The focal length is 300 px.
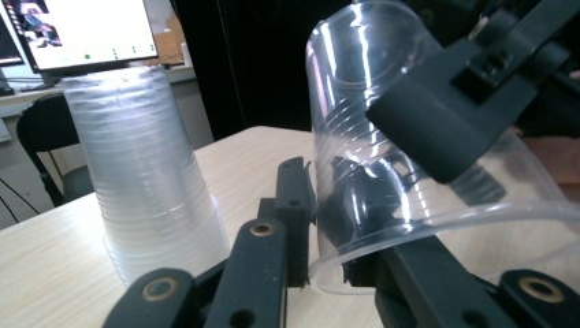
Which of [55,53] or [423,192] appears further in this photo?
[55,53]

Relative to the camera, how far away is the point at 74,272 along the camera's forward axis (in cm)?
29.6

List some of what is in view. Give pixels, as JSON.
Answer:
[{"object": "clear plastic cup", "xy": [356, 82]}]

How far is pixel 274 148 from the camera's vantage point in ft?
1.837

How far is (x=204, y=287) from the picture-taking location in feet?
0.214

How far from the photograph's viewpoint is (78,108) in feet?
0.460

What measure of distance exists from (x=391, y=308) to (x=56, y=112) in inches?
42.85

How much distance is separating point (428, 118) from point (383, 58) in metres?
0.044

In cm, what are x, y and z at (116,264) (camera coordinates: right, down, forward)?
(-10.2, 5.9, 17.3)

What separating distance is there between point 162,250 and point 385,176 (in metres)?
0.139

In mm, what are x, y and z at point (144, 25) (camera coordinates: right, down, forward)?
(-875, -835, 1767)

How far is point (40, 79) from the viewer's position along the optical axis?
1.568m

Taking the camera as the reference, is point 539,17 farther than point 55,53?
No

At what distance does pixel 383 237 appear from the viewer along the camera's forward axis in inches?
2.66

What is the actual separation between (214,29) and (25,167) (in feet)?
3.662

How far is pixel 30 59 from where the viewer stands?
4.823ft

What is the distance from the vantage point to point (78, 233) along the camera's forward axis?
36.5 centimetres

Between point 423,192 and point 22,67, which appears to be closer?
point 423,192
